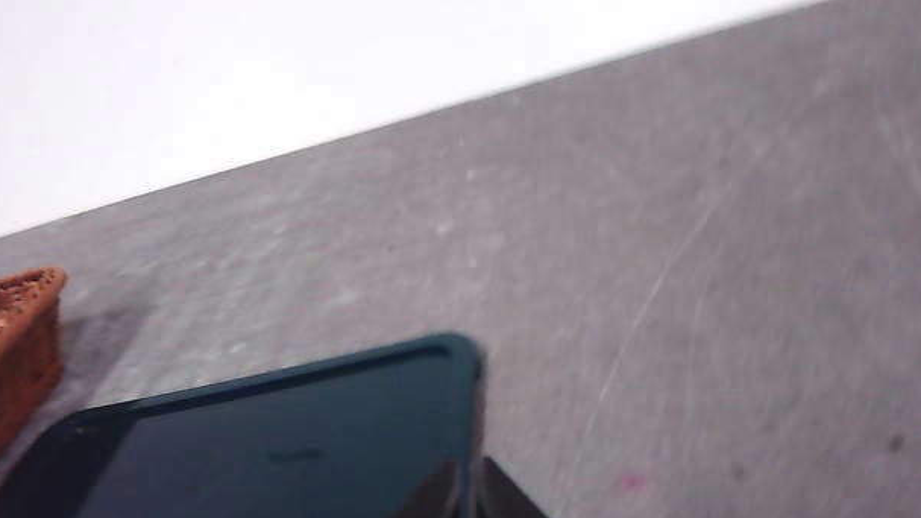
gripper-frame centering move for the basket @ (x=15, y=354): Left: 0.270 m; down: 0.101 m.
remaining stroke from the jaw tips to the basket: 0.274 m.
